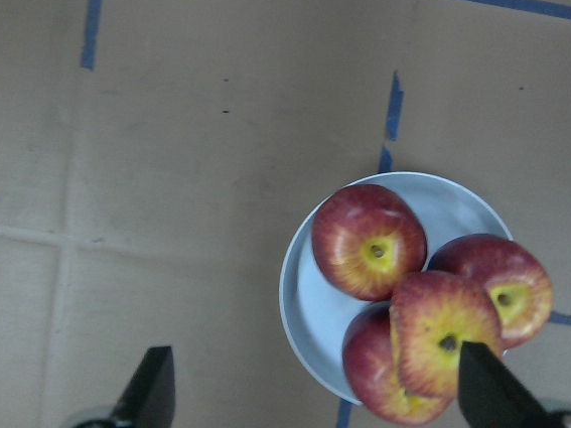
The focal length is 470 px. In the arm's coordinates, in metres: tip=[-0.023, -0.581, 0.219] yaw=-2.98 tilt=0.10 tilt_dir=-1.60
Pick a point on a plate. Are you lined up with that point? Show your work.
Plate: pixel (318, 312)
Spot straight below the gripper: (293, 263)
Gap right in the picture ≈ 0.019 m
Gap up in the picture ≈ -0.040 m
Picture right, in the arm's axes = (cos(yaw), sin(yaw)) = (cos(-2.98), sin(-2.98)) = (-0.987, -0.161)
Picture up, in the arm's axes = (-sin(yaw), cos(yaw)) = (0.161, -0.987)
Move = gap right * picture right + gap up * picture up = 0.019 * (-0.987, -0.161) + (-0.040) * (0.161, -0.987) = (-0.025, 0.036) m
New position = tip + move = (-0.023, -0.581) + (-0.025, 0.036) = (-0.048, -0.545) m
Length of the move = sqrt((-0.025)^2 + 0.036^2) = 0.044 m
Lined up (within 0.02 m)? 0.044 >= 0.02, so no
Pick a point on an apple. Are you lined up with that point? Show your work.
Apple: pixel (368, 236)
Spot straight below the gripper: (293, 263)
Gap right in the picture ≈ 0.046 m
Gap up in the picture ≈ 0.026 m
Picture right, in the arm's axes = (cos(yaw), sin(yaw)) = (cos(-2.98), sin(-2.98)) = (-0.987, -0.161)
Picture up, in the arm's axes = (-sin(yaw), cos(yaw)) = (0.161, -0.987)
Move = gap right * picture right + gap up * picture up = 0.046 * (-0.987, -0.161) + 0.026 * (0.161, -0.987) = (-0.041, -0.033) m
New position = tip + move = (-0.023, -0.581) + (-0.041, -0.033) = (-0.064, -0.614) m
Length of the move = sqrt((-0.041)^2 + (-0.033)^2) = 0.053 m
Lined up (within 0.02 m)? 0.053 >= 0.02, so no
